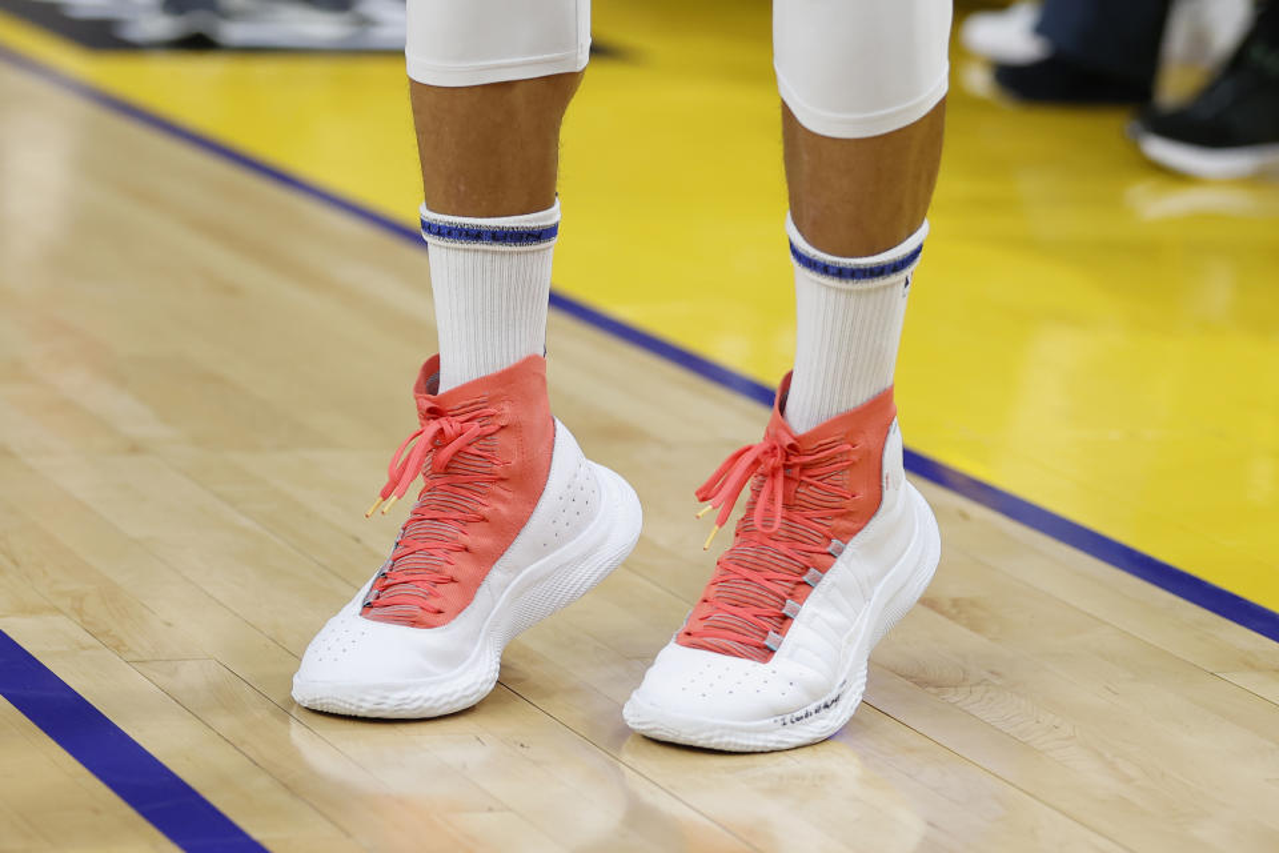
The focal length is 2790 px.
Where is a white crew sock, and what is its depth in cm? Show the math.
Position in the image: (846, 325)
Opposite edges: (809, 429), (923, 224)
Size in the image = √((923 − 809)² + (429 − 224)²) = 235 px
True size ≈ 14.8 cm
Depth = focal length × true size / size in the image = 2790 × 14.8 / 235 = 175.7 cm
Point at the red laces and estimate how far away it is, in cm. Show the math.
Position in the image: (769, 540)
Opposite edges: (724, 652), (804, 452)
Size in the image = √((804 − 724)² + (652 − 452)²) = 215 px
True size ≈ 13.8 cm
Depth = focal length × true size / size in the image = 2790 × 13.8 / 215 = 179.1 cm
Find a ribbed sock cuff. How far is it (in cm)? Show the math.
Position in the image: (855, 264)
Opposite edges: (790, 256), (918, 259)
Size in the image = √((918 − 790)² + (259 − 256)²) = 128 px
True size ≈ 8.0 cm
Depth = focal length × true size / size in the image = 2790 × 8.0 / 128 = 174.4 cm
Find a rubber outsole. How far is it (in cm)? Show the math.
Position in the image: (501, 623)
Opposite edges: (352, 716), (640, 516)
Size in the image = √((640 − 352)² + (716 − 516)²) = 351 px
True size ≈ 23.0 cm
Depth = focal length × true size / size in the image = 2790 × 23.0 / 351 = 182.8 cm
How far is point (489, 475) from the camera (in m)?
1.813
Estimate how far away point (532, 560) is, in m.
1.841
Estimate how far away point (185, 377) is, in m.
2.499
